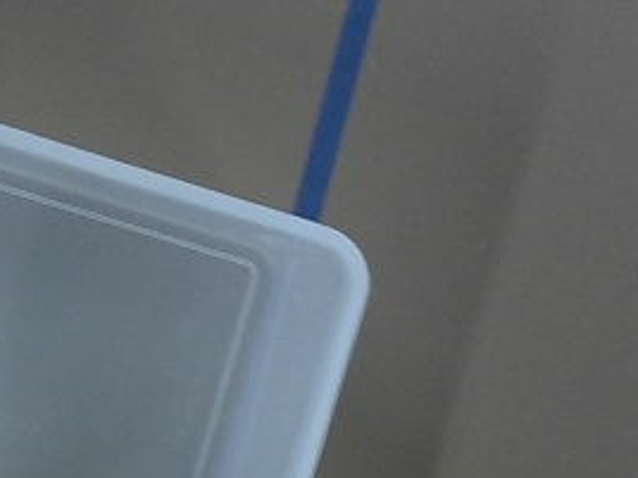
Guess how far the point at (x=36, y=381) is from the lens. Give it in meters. 0.367 meters
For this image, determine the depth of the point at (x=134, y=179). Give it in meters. 0.276 meters
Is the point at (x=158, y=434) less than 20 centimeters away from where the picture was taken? nope
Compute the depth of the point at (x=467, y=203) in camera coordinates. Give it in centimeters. 39.1 centimeters
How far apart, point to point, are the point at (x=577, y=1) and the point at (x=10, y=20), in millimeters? 194 millimeters
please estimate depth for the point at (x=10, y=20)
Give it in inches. 14.3 inches
